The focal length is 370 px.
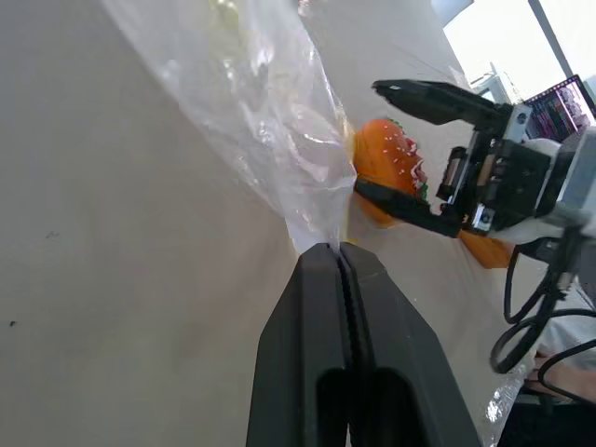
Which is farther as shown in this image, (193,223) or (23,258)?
(193,223)

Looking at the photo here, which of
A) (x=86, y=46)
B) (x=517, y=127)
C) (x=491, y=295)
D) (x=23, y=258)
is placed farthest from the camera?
(x=491, y=295)

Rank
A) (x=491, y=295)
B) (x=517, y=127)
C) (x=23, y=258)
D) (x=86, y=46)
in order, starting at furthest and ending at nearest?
(x=491, y=295)
(x=517, y=127)
(x=86, y=46)
(x=23, y=258)

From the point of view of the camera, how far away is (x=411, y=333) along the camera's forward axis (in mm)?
65

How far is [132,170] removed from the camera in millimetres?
139

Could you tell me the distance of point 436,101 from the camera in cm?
20.6

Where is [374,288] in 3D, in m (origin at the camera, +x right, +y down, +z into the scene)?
(0.015, 0.012, 0.072)

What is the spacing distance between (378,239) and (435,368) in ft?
0.61

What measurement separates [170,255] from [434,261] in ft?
0.69

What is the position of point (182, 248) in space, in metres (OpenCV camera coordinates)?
(-0.046, 0.008, 0.143)

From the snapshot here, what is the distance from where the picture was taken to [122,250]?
12.8 cm

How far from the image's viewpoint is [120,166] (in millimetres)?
137

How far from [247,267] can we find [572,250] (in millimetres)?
173

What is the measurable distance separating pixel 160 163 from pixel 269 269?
0.07 meters

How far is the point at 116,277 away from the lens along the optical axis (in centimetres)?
12.3

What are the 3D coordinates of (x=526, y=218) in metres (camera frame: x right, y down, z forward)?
(0.121, -0.005, 0.195)

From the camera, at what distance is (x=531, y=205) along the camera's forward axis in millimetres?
190

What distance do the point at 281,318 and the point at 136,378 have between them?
7.5cm

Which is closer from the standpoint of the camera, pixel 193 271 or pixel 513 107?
pixel 193 271

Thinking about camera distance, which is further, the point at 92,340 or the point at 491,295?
the point at 491,295

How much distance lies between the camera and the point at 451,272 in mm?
297

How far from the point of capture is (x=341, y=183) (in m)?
0.11

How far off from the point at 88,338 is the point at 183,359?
0.03 m
